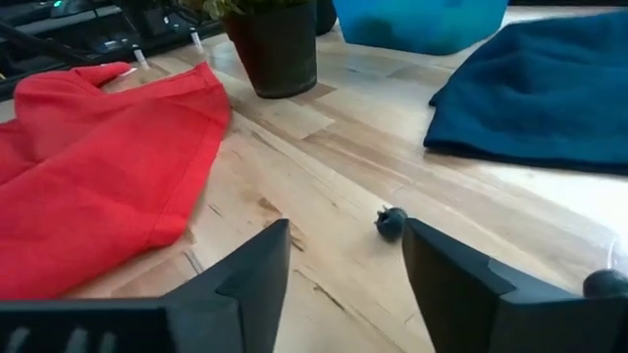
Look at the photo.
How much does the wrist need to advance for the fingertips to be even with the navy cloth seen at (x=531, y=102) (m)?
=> 0.118 m
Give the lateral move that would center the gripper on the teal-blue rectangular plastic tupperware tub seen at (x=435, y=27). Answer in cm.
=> 10.3 cm right
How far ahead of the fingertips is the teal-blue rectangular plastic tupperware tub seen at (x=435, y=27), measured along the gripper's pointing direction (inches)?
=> 9.9 in
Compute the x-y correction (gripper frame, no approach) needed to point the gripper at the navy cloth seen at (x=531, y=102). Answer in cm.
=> 12.9 cm right and 2.8 cm up
